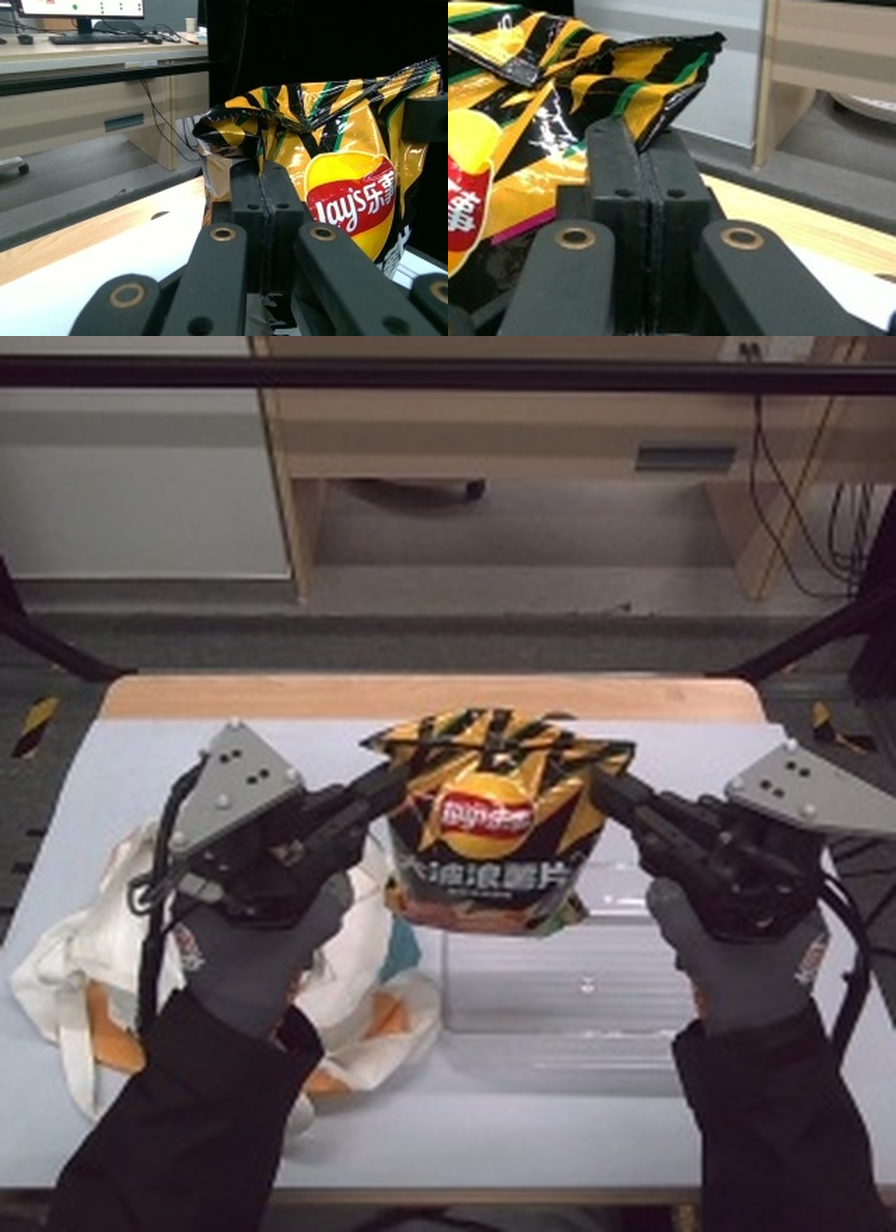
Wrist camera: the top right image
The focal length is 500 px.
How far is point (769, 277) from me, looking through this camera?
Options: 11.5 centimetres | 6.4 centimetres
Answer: 6.4 centimetres
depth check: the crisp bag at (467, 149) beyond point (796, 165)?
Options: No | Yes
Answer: No
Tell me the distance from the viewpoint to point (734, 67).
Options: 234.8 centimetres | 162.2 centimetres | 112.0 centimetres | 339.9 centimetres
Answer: 162.2 centimetres
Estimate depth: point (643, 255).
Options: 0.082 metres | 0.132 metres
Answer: 0.082 metres
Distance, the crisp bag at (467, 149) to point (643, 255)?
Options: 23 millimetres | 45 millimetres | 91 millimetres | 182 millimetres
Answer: 91 millimetres
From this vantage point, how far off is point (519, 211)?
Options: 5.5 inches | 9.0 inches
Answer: 5.5 inches
